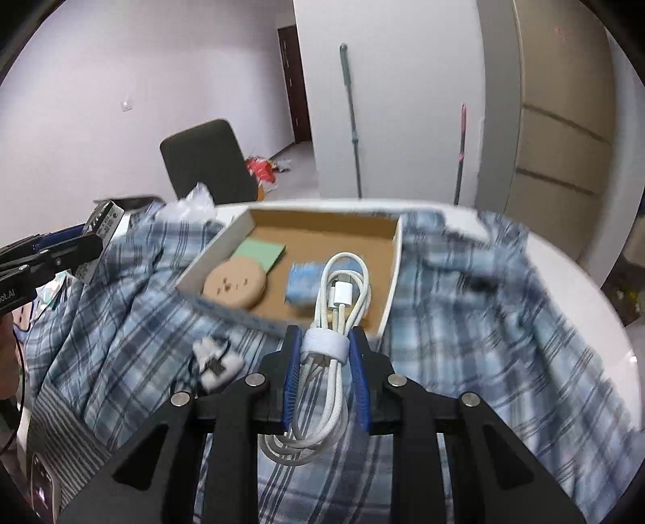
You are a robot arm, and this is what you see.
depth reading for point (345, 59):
90.4 cm
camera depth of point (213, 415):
6.3 cm
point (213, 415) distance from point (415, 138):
137.3 cm
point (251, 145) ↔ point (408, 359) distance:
313.6 cm
